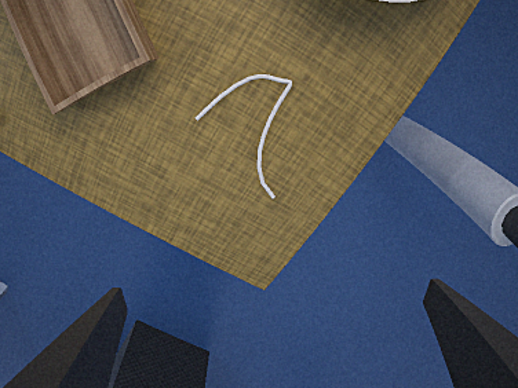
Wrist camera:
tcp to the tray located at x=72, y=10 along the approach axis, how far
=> approx. 29.2 centimeters
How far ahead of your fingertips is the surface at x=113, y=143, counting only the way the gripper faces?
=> approx. 29.6 centimeters
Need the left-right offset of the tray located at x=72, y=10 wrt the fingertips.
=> left 20.6 centimeters
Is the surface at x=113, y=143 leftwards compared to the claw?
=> yes
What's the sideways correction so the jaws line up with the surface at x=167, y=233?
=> left 11.2 centimeters
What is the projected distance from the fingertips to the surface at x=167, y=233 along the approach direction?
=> approx. 29.6 centimeters
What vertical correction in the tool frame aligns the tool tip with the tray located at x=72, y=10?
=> up 14.0 centimeters
